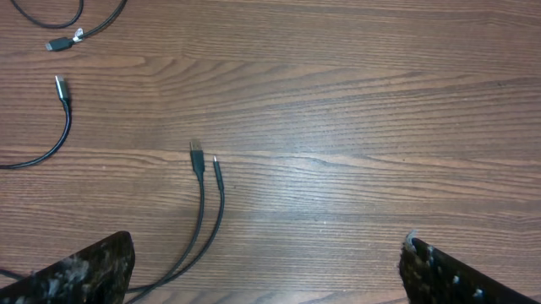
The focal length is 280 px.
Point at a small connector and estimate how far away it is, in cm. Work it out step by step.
Position in the image: (196, 151)
Endpoints: (195, 140), (199, 181)
Size in pixels = sqrt((199 - 195)^2 + (181 - 140)^2) = 41 px
True size ≈ 5.2 cm
Distance from the camera = focal length * true size / size in pixels = 280 * 5.2 / 41 = 35.5 cm
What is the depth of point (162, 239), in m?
0.318
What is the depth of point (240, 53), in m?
0.366
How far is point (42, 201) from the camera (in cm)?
31.7
